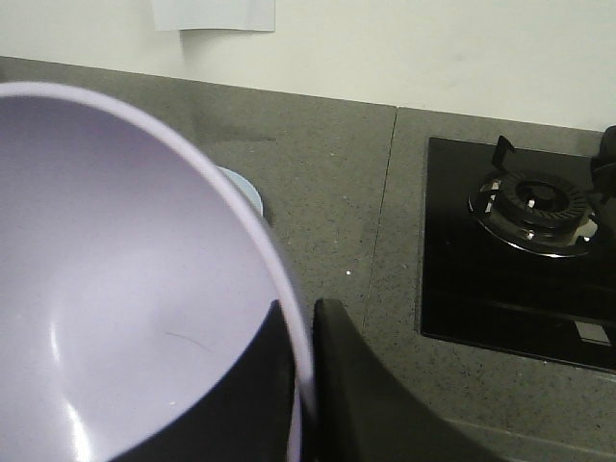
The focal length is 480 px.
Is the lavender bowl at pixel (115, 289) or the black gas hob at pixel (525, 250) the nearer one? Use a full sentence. Weighing the lavender bowl at pixel (115, 289) against the black gas hob at pixel (525, 250) for camera distance, the nearer is the lavender bowl.
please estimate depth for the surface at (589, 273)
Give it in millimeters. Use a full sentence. The camera sees the surface at (589, 273) at a depth of 575 mm.
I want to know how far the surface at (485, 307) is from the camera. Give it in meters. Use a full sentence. Measured from the camera, the surface at (485, 307) is 0.534 m away.
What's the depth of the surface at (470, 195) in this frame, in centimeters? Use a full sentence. The distance between the lens and the surface at (470, 195) is 67.4 cm.
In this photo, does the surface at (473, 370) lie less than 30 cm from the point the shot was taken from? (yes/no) no
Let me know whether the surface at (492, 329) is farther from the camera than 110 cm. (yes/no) no
